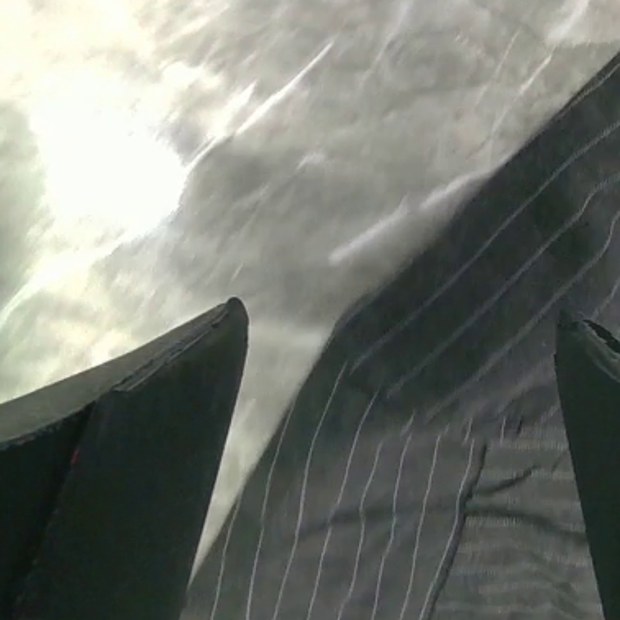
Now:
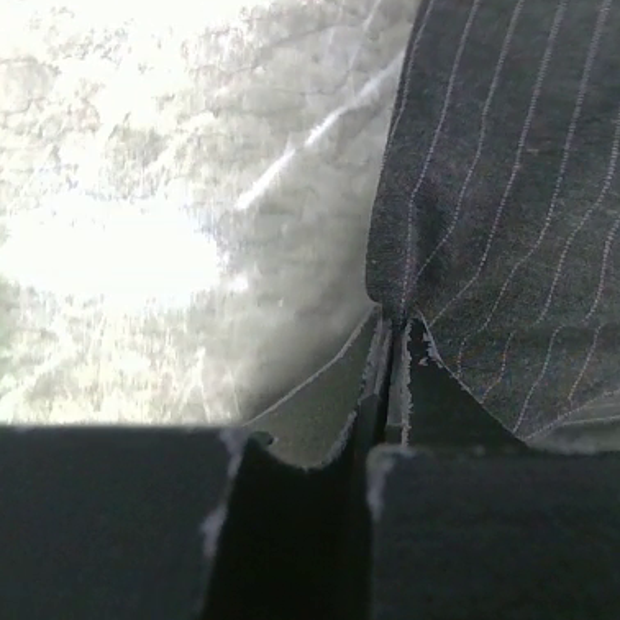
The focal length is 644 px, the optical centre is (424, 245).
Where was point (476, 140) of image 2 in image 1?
[607, 235]
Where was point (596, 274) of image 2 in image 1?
out of view
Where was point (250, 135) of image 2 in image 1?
[362, 185]
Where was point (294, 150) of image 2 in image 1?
[407, 209]
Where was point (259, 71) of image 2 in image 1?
[391, 117]
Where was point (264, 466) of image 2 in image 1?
on the gripper
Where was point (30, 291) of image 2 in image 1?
[75, 309]
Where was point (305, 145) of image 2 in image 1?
[421, 206]
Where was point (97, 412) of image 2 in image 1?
hidden
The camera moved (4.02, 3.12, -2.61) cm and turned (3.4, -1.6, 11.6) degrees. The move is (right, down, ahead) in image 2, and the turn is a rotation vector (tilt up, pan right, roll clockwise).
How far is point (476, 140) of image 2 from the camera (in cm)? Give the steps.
In image 1: (607, 235)
Lens distortion: small
With the camera's turn undone = (607, 235) rotated by (-3.4, 1.6, -11.6) degrees = (624, 234)
Shift in x = 624 - 476 = 148 px
Pixels from centre = 624 - 424 = 200 px
Depth = (focal length · move right - pixels from centre · move ahead) / shift = (644 · 4.02 - 200 · (-2.61)) / 148 = (2588.88 - (-522)) / 148 = 3110.88 / 148 = 21.0 cm
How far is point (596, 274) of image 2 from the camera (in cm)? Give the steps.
In image 1: out of view, so can't triangulate
Depth ≈ 22.8 cm
